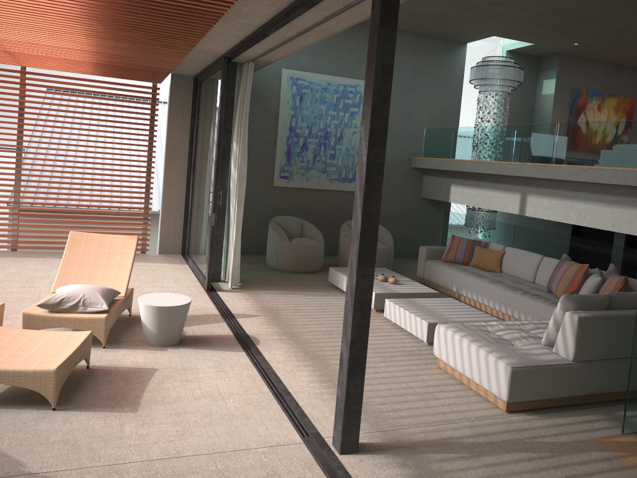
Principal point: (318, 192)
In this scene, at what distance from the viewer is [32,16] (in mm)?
4674

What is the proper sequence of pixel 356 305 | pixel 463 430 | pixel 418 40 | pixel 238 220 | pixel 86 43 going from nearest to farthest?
1. pixel 356 305
2. pixel 463 430
3. pixel 86 43
4. pixel 238 220
5. pixel 418 40

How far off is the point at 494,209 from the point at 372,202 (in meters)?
6.03

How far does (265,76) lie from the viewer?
9.48 meters

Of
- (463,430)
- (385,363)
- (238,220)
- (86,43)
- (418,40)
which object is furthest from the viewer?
(418,40)

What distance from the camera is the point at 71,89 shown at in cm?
847

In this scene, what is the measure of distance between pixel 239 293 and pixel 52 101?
449 inches

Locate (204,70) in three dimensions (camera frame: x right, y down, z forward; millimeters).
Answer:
(-1673, -1799, 8056)

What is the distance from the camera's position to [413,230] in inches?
425

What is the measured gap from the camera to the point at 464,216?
10.3 m

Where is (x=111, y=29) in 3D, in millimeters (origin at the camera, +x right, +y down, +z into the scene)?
(-1846, -1457, 4907)

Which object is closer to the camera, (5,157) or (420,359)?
(420,359)

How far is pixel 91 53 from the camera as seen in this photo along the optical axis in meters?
6.39

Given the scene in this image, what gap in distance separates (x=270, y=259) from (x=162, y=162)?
6.36 meters

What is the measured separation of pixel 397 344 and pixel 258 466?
8.45ft

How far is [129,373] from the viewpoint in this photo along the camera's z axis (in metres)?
4.29

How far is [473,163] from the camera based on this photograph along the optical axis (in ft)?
29.0

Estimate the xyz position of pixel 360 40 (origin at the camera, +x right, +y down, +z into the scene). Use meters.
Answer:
(0.77, -2.79, 10.05)

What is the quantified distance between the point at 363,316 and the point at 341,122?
7.03m

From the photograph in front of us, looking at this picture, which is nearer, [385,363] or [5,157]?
[385,363]

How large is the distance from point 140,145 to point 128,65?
2060 mm

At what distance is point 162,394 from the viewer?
3.98 m

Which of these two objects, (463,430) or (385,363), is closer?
(463,430)
